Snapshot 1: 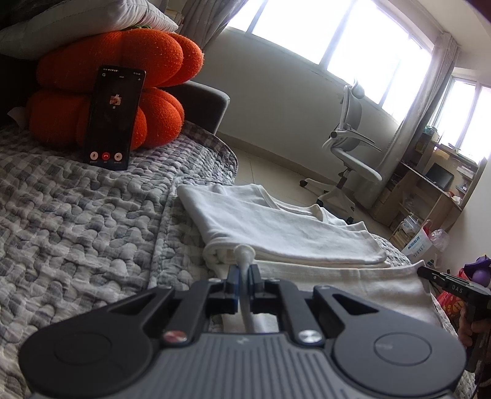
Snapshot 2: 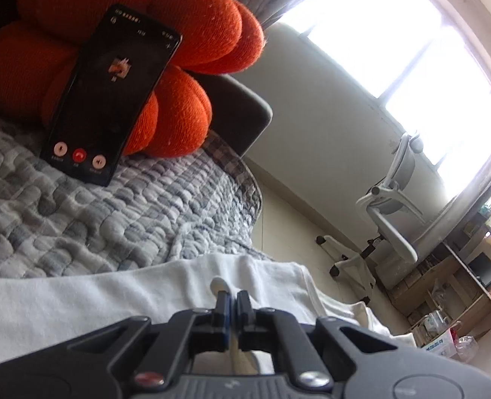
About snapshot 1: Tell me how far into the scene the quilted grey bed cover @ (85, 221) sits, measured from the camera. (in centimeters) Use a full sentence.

Looking through the camera, the quilted grey bed cover @ (85, 221) is about 20.9 cm away.

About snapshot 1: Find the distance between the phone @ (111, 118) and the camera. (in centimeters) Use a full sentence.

Relative to the camera, the phone @ (111, 118) sits at a depth of 27.9 cm.

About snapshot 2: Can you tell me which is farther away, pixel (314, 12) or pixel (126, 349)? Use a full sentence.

Of pixel (314, 12) and pixel (126, 349), the more remote from the camera is pixel (314, 12).

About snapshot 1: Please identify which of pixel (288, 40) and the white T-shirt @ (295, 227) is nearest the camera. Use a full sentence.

When pixel (288, 40) and the white T-shirt @ (295, 227) are compared by distance to the camera, the closer is the white T-shirt @ (295, 227).

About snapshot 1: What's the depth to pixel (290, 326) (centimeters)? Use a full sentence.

The distance between the camera and pixel (290, 326) comes out to 6.6 cm.

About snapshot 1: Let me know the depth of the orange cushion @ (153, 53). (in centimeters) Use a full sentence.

Along the camera's viewing axis, the orange cushion @ (153, 53) is 27.7 cm out.

